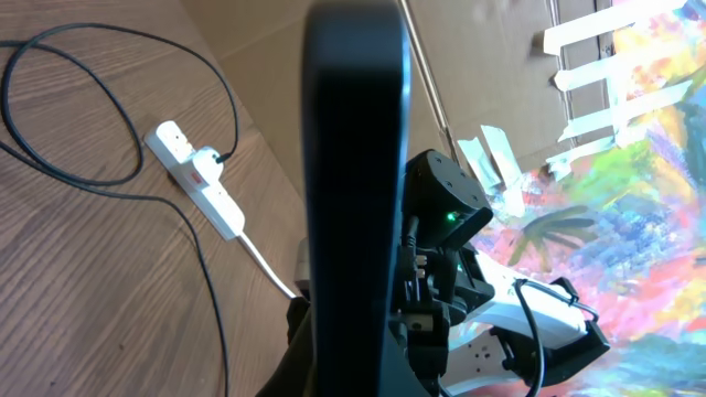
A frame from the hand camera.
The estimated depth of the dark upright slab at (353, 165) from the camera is 0.05 m.
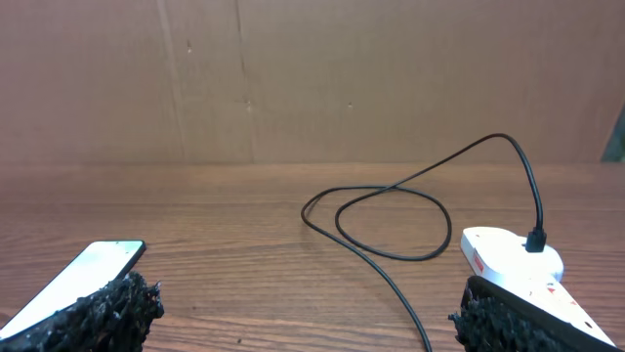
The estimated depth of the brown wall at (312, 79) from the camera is 0.57 m.
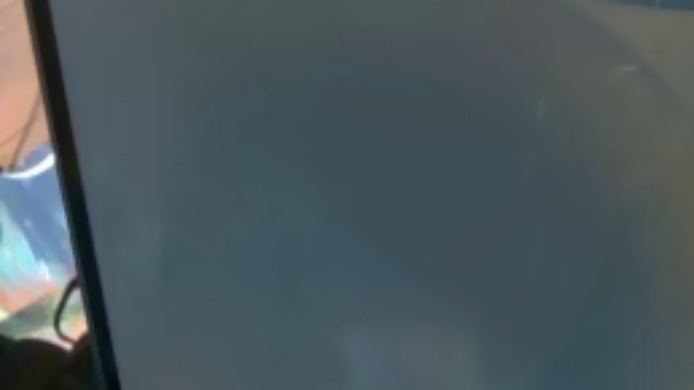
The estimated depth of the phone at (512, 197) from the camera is 0.07 m.
